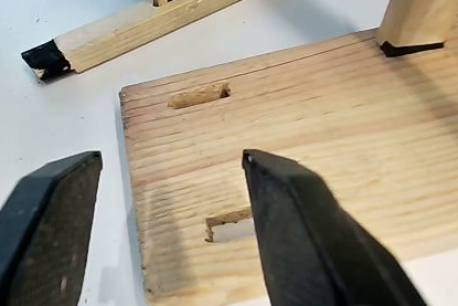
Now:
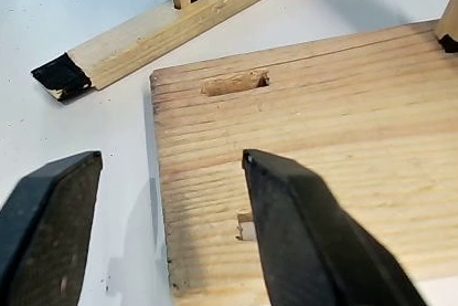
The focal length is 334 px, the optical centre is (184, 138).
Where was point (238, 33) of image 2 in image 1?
[203, 48]
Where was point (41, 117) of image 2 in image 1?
[15, 139]
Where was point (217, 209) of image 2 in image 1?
[187, 214]
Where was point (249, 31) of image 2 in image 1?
[213, 45]
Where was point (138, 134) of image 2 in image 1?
[111, 149]
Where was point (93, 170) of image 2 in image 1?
on the gripper
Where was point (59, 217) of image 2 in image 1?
on the gripper
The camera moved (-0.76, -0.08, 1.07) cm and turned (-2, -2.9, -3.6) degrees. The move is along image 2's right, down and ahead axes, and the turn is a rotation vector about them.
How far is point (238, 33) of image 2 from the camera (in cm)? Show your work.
Match in image 1: (203, 48)
Lens distortion: small
With the camera's turn undone = (203, 48) rotated by (2, 2.9, 3.6) degrees = (226, 37)
Parallax in x = 226 − 238 = -12 px
Pixels from centre = 226 − 184 = 42 px
Depth = (focal length × move right − pixels from centre × move ahead) ÷ parallax = (334 × (-0.76) − 42 × 1.07) ÷ (-12) = (-253.84 − 44.94) ÷ (-12) = -298.78 ÷ (-12) = 24.9 cm
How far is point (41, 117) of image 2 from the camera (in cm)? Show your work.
Match in image 1: (15, 139)
Lens distortion: small
With the camera's turn undone = (15, 139) rotated by (2, 2.9, 3.6) degrees = (36, 118)
Parallax in x = 36 − 41 = -5 px, too small to triangulate
Depth by eye ≈ 23.1 cm
